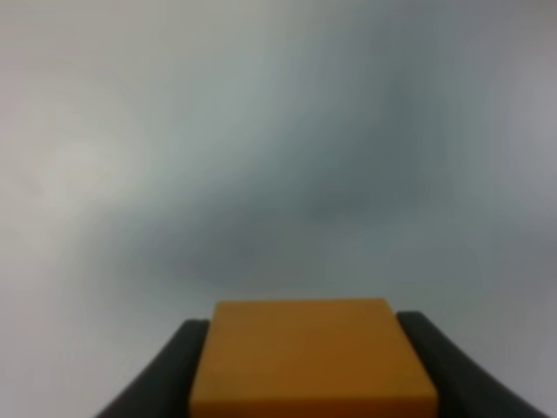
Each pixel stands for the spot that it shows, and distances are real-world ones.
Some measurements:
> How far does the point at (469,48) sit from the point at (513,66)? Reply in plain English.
The direct distance between the point at (513,66) and the point at (469,48) works out to 15 mm.
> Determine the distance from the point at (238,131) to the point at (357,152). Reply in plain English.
As the crow flies, the point at (238,131) to the point at (357,152) is 34 mm.
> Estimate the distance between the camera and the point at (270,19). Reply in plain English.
In this image, the depth of the point at (270,19) is roughly 141 mm.
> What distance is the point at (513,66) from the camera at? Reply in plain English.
In this image, the depth of the point at (513,66) is roughly 152 mm.
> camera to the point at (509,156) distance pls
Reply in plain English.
The camera's distance to the point at (509,156) comes out to 157 mm.
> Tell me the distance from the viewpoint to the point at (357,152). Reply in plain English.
The point at (357,152) appears at a camera distance of 151 mm.
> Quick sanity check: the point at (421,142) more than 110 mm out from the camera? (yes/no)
yes
